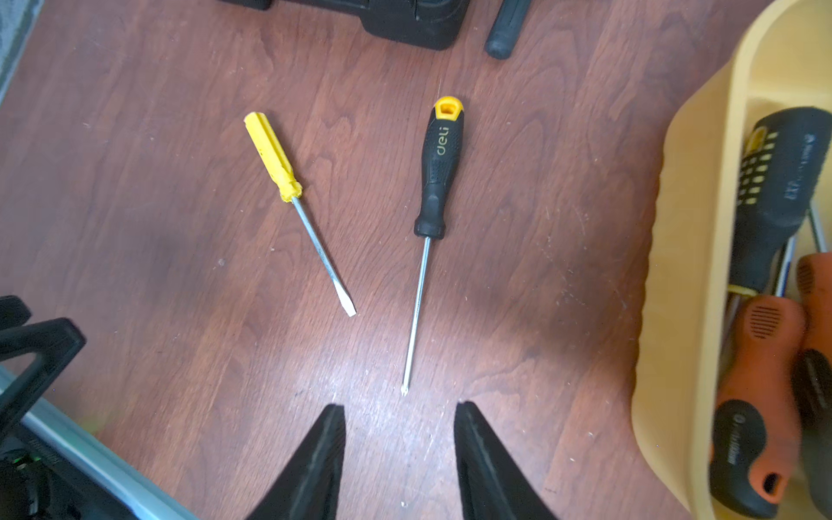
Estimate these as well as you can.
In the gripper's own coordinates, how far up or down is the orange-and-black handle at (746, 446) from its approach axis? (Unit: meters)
Down by 0.051 m.
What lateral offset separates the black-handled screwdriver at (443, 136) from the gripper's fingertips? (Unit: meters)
Right by 0.025 m.
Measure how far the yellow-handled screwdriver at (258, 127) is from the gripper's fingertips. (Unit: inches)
8.6 in.
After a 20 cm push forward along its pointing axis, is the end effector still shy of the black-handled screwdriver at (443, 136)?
Nope.
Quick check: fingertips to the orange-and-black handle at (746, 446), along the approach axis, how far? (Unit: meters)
0.026 m.
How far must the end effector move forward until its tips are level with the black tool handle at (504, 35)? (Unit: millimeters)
178 mm.
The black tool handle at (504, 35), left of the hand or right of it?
Right.
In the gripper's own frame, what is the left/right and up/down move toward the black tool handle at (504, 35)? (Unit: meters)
Right by 0.068 m / up by 0.125 m.
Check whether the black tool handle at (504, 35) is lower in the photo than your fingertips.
Nope.
